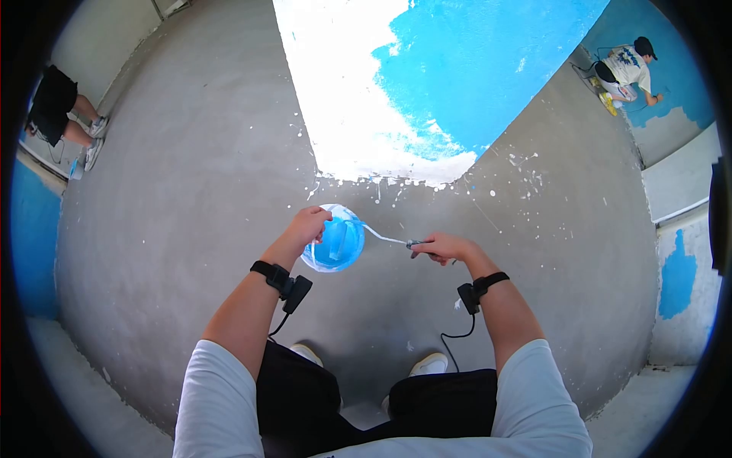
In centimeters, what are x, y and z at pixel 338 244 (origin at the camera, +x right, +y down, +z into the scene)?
(-7.8, 6.6, 58.6)

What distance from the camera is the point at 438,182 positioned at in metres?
0.774

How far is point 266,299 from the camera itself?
11.98 inches

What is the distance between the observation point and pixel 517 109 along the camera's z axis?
0.393 meters

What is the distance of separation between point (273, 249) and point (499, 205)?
0.780 metres

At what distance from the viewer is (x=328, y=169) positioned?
29.44 inches

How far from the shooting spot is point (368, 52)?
319mm

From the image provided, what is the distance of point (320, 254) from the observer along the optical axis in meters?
0.626

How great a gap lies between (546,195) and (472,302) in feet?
2.444

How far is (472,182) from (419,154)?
0.301 meters

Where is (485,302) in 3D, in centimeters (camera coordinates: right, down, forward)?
(22.0, 16.1, 38.8)

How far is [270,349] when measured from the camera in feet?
1.235

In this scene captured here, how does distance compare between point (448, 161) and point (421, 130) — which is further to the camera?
point (448, 161)

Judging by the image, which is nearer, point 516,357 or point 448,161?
point 516,357

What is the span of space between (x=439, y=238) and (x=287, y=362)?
17.28 inches

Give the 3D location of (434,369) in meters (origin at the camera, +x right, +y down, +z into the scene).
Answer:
(0.207, 0.481, 0.614)

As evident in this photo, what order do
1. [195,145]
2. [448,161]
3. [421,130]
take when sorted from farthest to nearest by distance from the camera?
[195,145] > [448,161] > [421,130]

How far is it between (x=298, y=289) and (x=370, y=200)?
452 mm

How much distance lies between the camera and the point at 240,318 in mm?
247

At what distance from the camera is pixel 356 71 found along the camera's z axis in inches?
14.19

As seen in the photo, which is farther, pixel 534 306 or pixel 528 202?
pixel 528 202

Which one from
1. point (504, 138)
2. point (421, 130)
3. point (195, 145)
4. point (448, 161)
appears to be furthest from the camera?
point (504, 138)

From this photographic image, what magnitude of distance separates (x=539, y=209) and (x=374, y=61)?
88.0 centimetres
